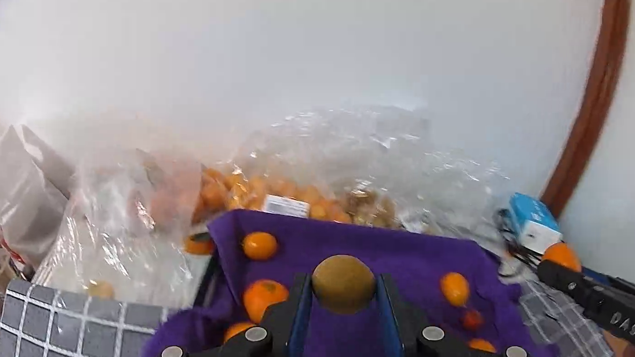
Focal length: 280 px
**Question:** How far away does the kiwi at (343, 288) sit from the point where this was shot?
1. 0.196 metres
2. 0.111 metres
**Answer:** 2.

**Question:** For a two-finger grasp, how wide is the kiwi at (343, 288)?
1. 0.044 metres
2. 0.016 metres
3. 0.074 metres
4. 0.027 metres
**Answer:** 4.

